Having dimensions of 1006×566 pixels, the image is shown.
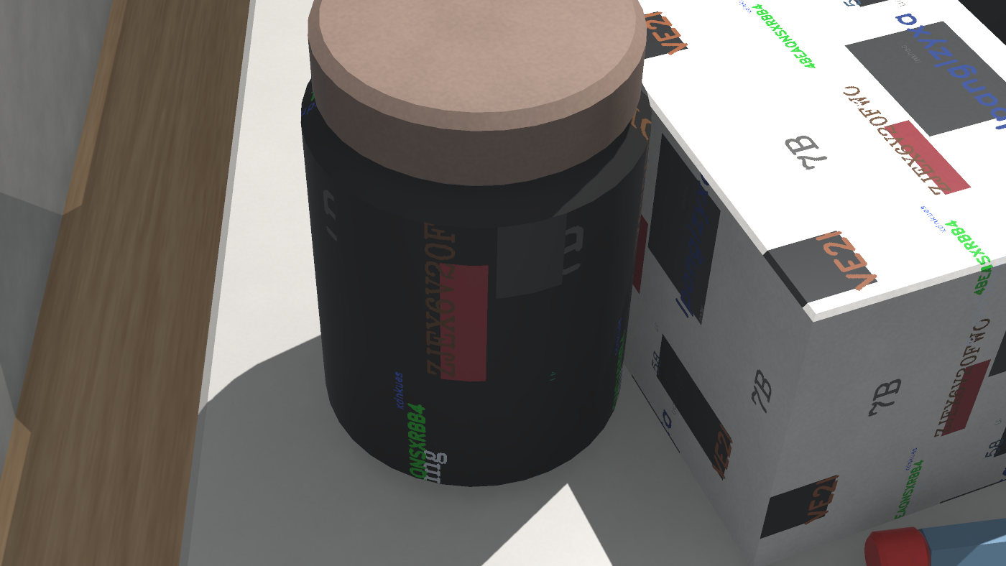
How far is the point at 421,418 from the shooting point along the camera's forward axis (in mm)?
277

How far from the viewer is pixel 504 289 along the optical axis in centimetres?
25.2

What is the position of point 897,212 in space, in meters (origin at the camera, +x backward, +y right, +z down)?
(-0.252, 0.066, -0.012)

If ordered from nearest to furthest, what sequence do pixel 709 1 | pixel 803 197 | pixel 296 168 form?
pixel 803 197
pixel 709 1
pixel 296 168

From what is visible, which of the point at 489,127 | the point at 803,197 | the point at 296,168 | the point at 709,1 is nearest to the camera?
the point at 489,127

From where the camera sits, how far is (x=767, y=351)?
253 mm

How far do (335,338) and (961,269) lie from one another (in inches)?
4.42

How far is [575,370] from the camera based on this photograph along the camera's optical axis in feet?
0.90

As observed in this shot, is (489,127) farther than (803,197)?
No

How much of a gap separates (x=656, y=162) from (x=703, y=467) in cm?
6.1

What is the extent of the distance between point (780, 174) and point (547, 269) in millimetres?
44

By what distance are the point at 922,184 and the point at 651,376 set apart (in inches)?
2.90

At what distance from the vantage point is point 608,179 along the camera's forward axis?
248 millimetres

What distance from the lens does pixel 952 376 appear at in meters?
0.26

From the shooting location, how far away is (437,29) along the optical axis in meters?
0.24

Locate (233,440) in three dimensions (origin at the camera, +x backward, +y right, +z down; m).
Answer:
(-0.304, -0.054, 0.032)

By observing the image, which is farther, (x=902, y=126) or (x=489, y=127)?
(x=902, y=126)

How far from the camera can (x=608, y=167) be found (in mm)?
249

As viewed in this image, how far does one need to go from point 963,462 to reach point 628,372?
7.0cm

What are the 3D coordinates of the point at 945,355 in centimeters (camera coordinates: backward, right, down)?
(-25.8, 7.6, 1.2)

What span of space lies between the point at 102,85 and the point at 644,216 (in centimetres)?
139.2

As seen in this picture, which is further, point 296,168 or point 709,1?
point 296,168

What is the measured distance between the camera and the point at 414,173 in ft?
0.78
